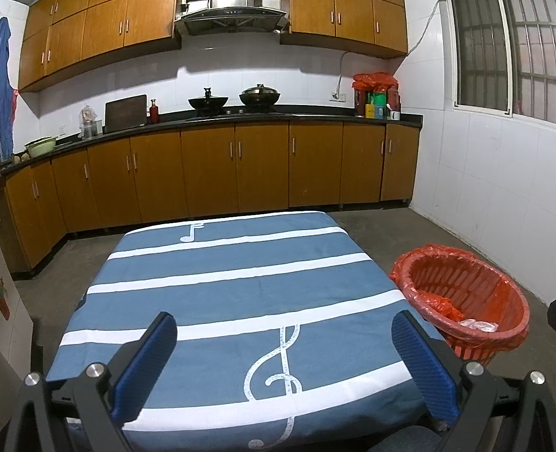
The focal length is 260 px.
If I'm looking through this camera, how far away is the blue striped cloth at (x=236, y=305)?
1) 168 mm 2) 112 mm 3) 252 mm 4) 377 mm
Answer: 4
How much distance separates the camera from the spot at pixel (x=429, y=345)?
1) 50 mm 2) 32 mm 3) 120 mm 4) 77 mm
Answer: 4
Give me the depth of the spot at pixel (x=112, y=178).
1) 1623 mm 2) 5251 mm 3) 902 mm 4) 2919 mm
Answer: 1
What's the depth to the spot at pixel (x=372, y=365)?
1) 264 mm 2) 458 mm
Answer: 1
depth of the spot at pixel (x=212, y=141)
1) 1703 mm 2) 961 mm 3) 543 mm 4) 3017 mm
Answer: 1
Tell me the distance between the camera and the spot at pixel (x=195, y=51).
1) 1861 mm 2) 283 mm 3) 993 mm 4) 530 mm
Answer: 1
What is the distance between the camera and the spot at pixel (x=121, y=214)?
1) 1741 mm 2) 757 mm 3) 1148 mm
Answer: 1
